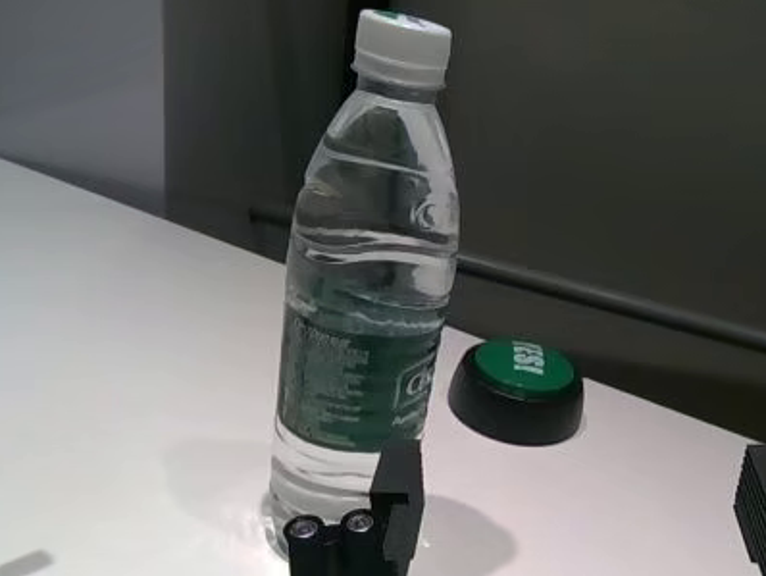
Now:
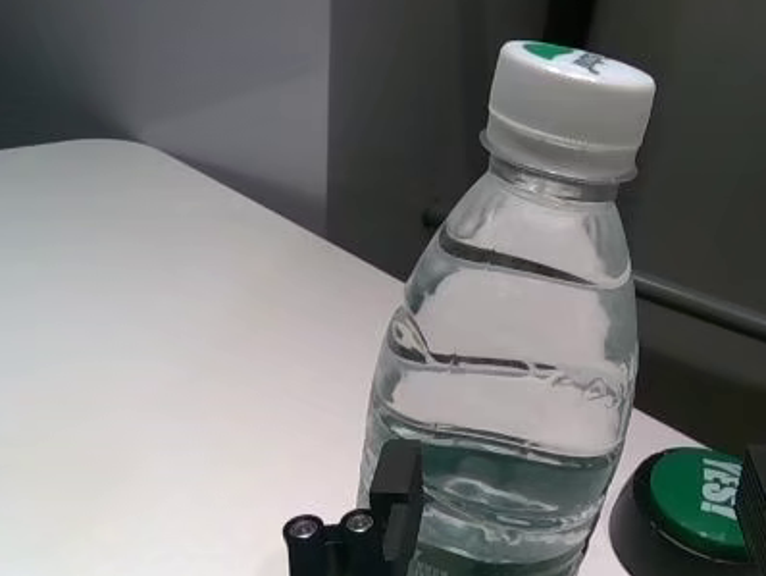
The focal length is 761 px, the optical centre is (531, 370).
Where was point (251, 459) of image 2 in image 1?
[148, 377]
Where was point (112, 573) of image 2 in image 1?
[54, 454]
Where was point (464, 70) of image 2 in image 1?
[277, 77]
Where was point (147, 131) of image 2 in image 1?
out of view
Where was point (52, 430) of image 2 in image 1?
out of view
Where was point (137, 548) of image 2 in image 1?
[70, 437]
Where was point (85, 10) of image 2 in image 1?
out of view
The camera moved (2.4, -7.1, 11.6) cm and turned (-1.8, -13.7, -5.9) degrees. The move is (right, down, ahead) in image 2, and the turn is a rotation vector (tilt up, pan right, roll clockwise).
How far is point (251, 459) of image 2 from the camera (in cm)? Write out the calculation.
Same point in image 1: (148, 377)
Lens distortion: small
With the camera's turn undone = (148, 377) rotated by (1.8, 13.7, 5.9) degrees = (357, 326)
Disparity in y = 326 - 459 = -133 px
Pixels from centre = 326 - 370 = -44 px
Depth = (focal length · move down - pixels from centre · move ahead) / disparity = (761 · (-7.1) - (-44) · 11.6) / (-133) = (-5403.1 - (-510.4)) / (-133) = -4892.7 / (-133) = 36.8 cm
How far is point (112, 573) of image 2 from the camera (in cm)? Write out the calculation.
Same point in image 1: (54, 454)
Lens distortion: small
With the camera's turn undone = (54, 454) rotated by (1.8, 13.7, 5.9) degrees = (274, 387)
Disparity in y = 387 - 573 = -186 px
Pixels from centre = 387 - 370 = 17 px
Depth = (focal length · move down - pixels from centre · move ahead) / disparity = (761 · (-7.1) - 17 · 11.6) / (-186) = (-5403.1 - 197.2) / (-186) = -5600.3 / (-186) = 30.1 cm
